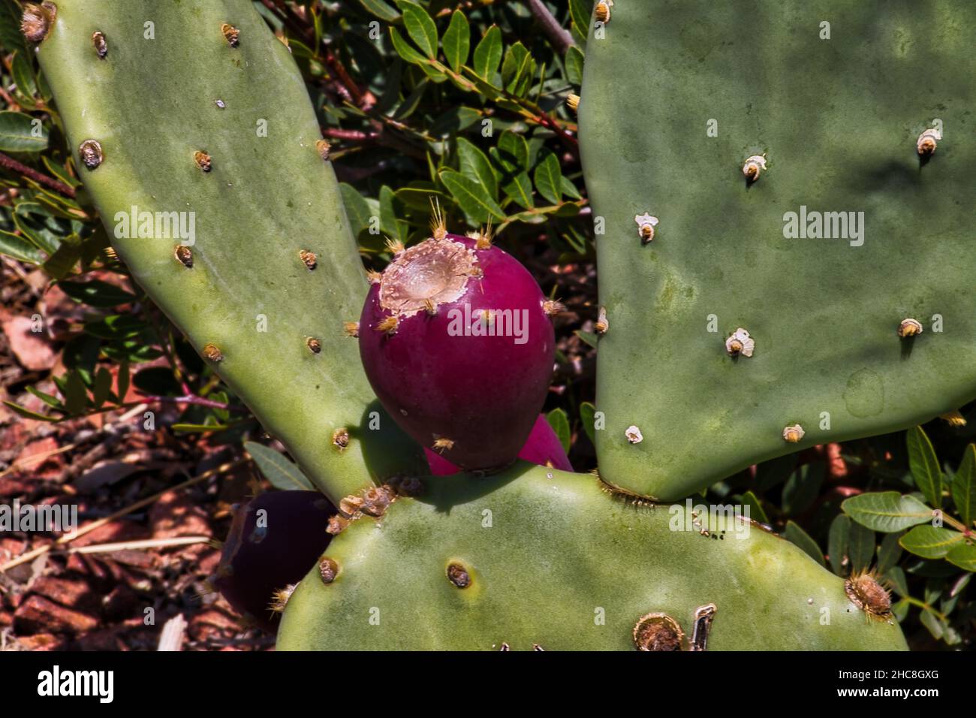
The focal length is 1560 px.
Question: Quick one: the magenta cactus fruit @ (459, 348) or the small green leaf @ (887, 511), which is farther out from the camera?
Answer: The small green leaf.

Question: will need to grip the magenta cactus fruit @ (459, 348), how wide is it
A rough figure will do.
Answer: Roughly 0.05 m.

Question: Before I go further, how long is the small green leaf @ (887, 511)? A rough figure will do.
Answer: Roughly 0.03 m.

